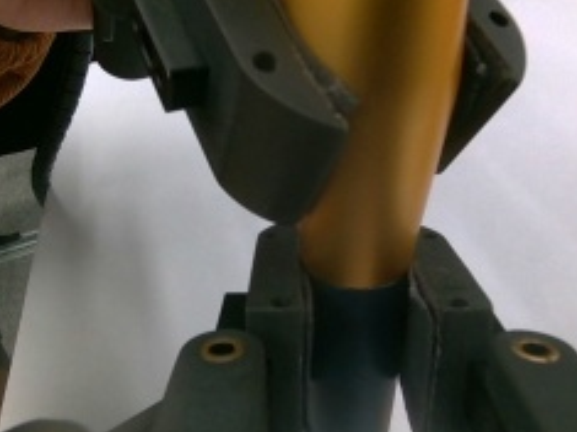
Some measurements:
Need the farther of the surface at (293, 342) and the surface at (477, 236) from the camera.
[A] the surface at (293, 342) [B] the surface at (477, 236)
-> B
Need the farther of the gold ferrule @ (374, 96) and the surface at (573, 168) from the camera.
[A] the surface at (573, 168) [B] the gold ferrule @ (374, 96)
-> A
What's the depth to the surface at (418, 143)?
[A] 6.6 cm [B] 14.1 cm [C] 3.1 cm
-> A
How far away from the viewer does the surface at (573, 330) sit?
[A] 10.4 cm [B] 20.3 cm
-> B
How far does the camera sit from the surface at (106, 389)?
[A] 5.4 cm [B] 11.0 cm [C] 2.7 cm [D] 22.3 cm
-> D
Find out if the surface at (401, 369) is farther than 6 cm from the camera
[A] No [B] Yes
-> B
